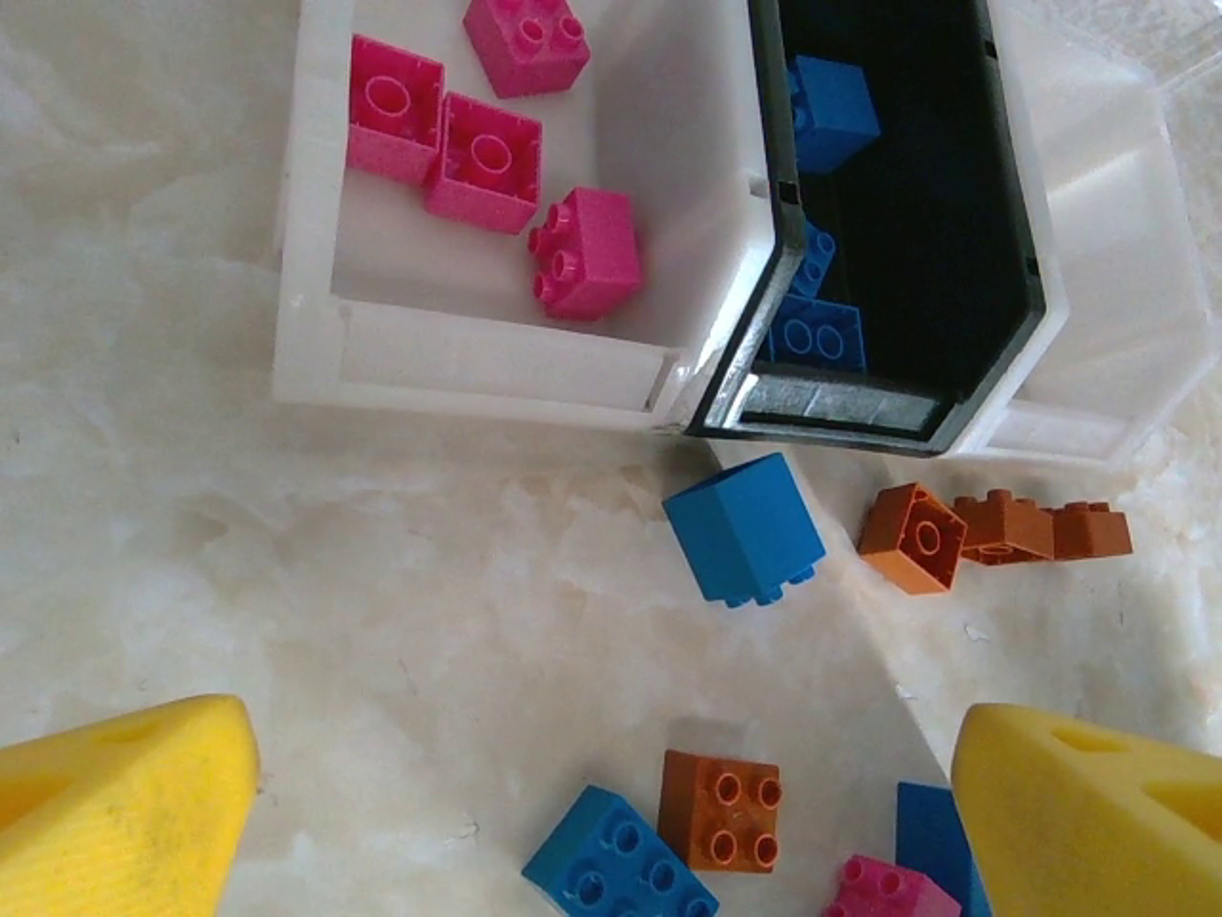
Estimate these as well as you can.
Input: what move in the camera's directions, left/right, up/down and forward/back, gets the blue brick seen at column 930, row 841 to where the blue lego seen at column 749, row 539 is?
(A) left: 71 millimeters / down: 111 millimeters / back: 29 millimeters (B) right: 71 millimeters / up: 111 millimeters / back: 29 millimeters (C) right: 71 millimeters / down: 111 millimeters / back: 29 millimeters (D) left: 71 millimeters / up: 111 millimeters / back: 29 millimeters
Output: D
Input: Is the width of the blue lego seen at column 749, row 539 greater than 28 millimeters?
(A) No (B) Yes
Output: B
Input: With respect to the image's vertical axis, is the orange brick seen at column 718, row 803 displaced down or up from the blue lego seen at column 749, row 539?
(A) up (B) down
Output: B
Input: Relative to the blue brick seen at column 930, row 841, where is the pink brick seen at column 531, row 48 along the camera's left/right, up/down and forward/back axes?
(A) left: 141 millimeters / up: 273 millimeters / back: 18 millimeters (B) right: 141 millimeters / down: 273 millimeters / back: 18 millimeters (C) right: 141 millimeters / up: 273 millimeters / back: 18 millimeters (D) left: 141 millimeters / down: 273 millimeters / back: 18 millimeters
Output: A
